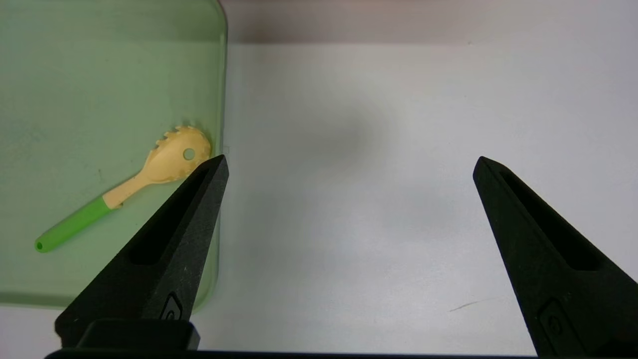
From where the picture was taken, point column 419, row 215 is about ten inches away.
Point column 348, row 235 is at a depth of ten inches.
The depth of point column 543, row 143 is ten inches.
The vector from point column 348, row 235 to point column 470, row 133 has a length of five inches.
The estimated depth of point column 202, row 228 from the camera is four inches.
In the real scene, point column 202, row 228 and point column 557, row 263 are separated by four inches, point to point.
Of point column 557, row 263 and point column 470, row 133, the shallower in depth is point column 557, row 263.
The estimated depth of point column 364, row 231 from the camera is ten inches.
